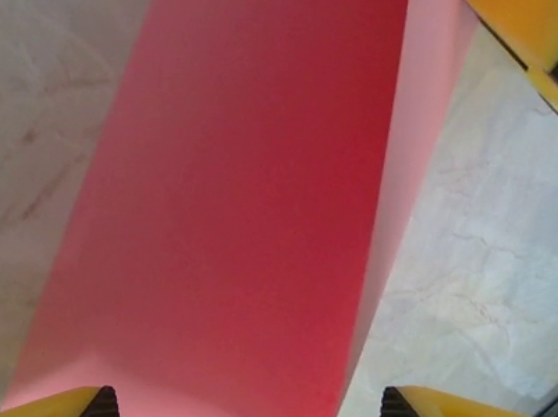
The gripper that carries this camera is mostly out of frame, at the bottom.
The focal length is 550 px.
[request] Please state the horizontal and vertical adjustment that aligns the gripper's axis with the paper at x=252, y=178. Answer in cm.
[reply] 0.1 cm right; 2.8 cm up
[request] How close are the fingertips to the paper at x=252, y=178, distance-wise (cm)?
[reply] 4.6 cm
